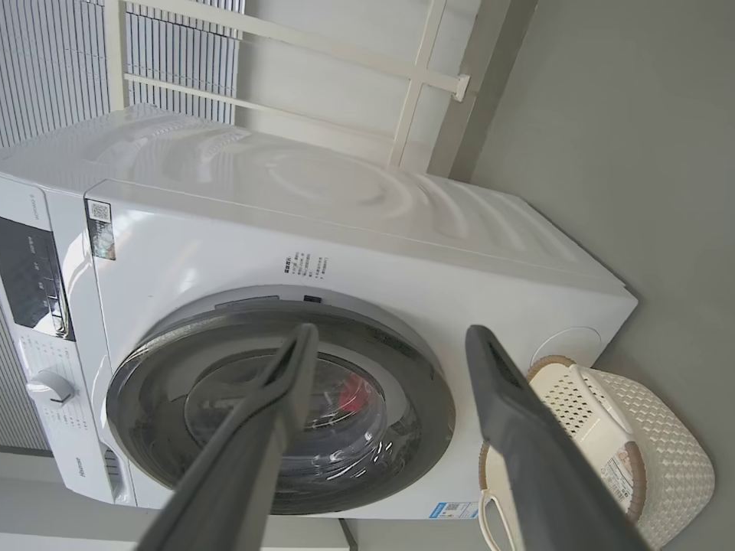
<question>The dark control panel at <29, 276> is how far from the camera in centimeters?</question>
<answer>Approximately 42.7 centimetres</answer>
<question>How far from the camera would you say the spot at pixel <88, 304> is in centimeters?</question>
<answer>Approximately 44.6 centimetres</answer>
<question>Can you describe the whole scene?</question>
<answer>The view is turned on its side and shows a white front-loading appliance with a round dark door, standing on a grey floor near a pale railing. A cream woven-pattern basket sits on the floor in front of it. Two dark grey gripper fingers reach into view from the edge of the picture.</answer>
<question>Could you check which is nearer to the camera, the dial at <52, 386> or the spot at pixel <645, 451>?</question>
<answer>The spot at pixel <645, 451></answer>
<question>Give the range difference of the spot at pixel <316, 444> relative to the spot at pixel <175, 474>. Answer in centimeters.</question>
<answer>Approximately 11.7 centimetres</answer>
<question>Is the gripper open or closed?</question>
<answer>It is open.</answer>
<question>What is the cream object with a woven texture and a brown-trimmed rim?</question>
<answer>It is a basket with handles.</answer>
